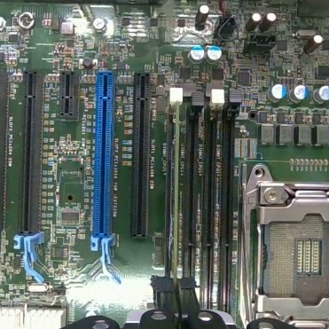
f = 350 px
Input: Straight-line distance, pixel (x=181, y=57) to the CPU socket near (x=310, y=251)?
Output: approx 13.3 cm
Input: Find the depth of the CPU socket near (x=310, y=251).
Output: About 19.9 cm from the camera.
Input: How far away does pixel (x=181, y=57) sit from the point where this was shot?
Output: Looks like 20.0 cm.
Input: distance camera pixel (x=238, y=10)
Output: Estimated at 20.1 cm.
